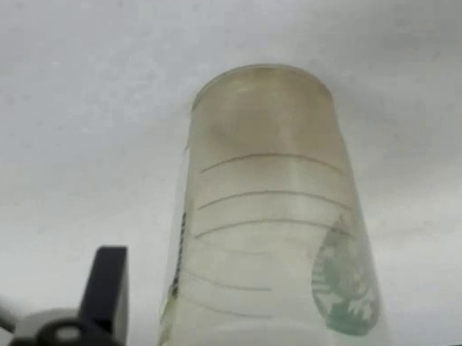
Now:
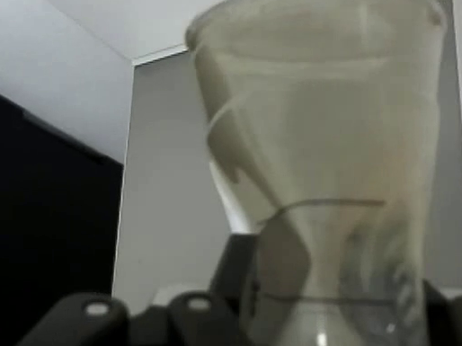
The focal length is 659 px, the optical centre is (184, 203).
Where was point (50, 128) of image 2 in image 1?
out of view
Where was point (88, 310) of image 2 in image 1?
on the gripper
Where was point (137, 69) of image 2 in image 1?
out of view
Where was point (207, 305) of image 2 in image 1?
on the gripper
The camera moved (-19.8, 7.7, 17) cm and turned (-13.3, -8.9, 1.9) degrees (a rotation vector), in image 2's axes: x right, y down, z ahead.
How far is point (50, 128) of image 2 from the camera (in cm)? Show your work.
Same point in image 1: out of view, so can't triangulate
Estimated depth ≈ 54.2 cm
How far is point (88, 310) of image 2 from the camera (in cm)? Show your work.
Same point in image 1: it moves with the camera, so can't triangulate
Estimated depth ≈ 12.4 cm
